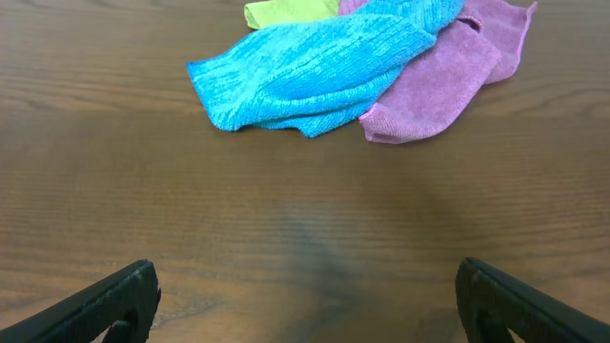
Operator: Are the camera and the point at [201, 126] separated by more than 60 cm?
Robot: no
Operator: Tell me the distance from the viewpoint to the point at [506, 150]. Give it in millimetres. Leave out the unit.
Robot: 275
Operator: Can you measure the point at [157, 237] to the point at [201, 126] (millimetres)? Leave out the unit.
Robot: 115
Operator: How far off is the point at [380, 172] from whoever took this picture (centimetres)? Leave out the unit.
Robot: 26.0
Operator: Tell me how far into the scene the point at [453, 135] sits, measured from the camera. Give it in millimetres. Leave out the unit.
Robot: 286
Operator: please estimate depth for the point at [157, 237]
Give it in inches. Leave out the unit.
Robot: 8.8
